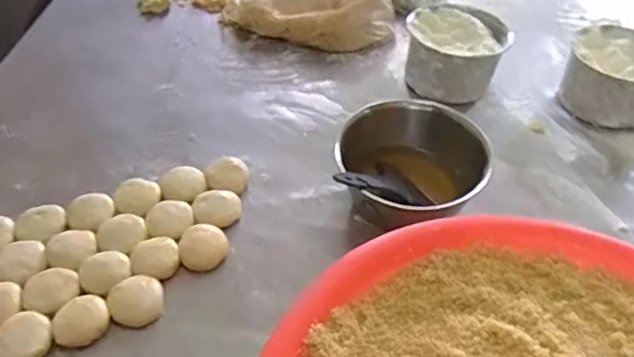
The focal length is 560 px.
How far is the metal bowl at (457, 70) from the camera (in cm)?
84.1
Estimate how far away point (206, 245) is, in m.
0.640
